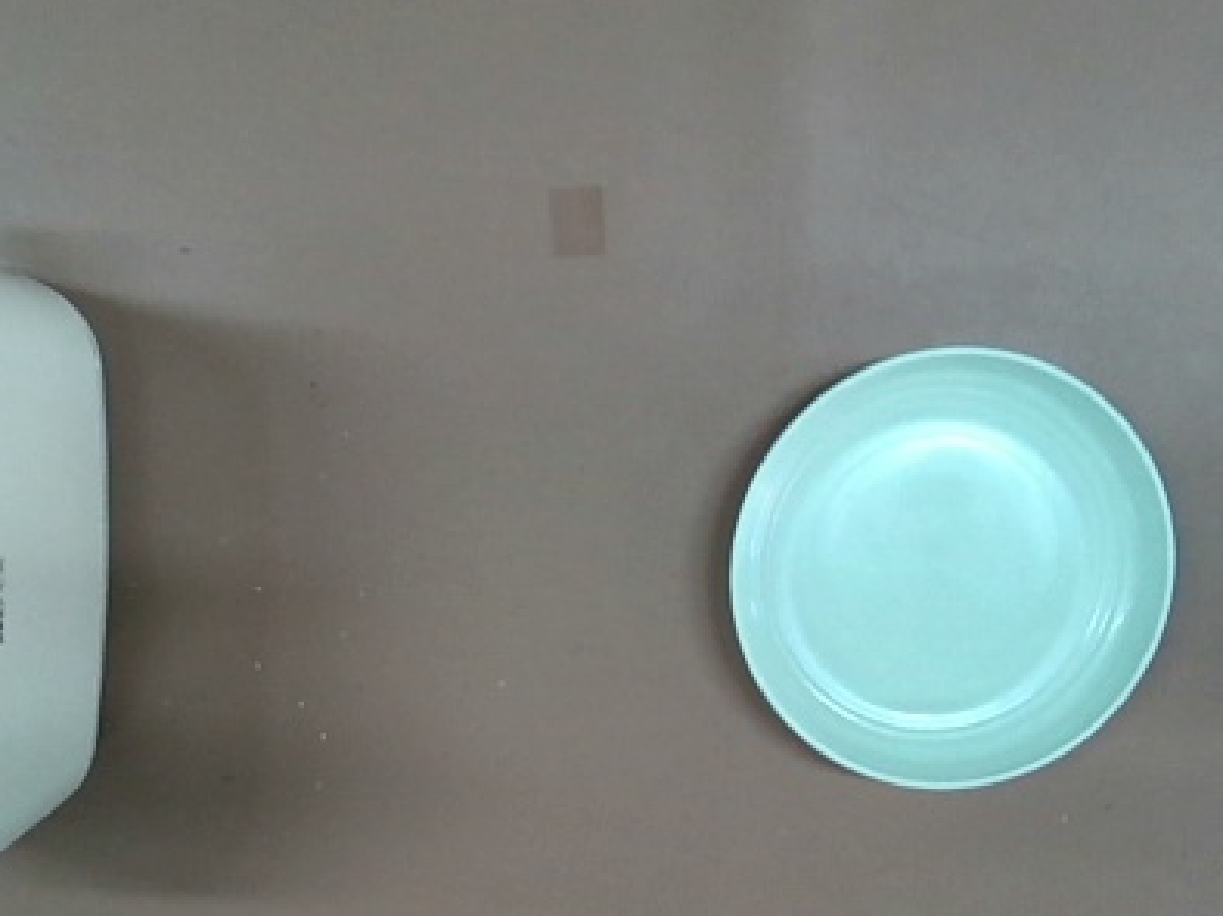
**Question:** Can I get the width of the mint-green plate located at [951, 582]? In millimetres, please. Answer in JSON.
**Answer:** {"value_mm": 198}

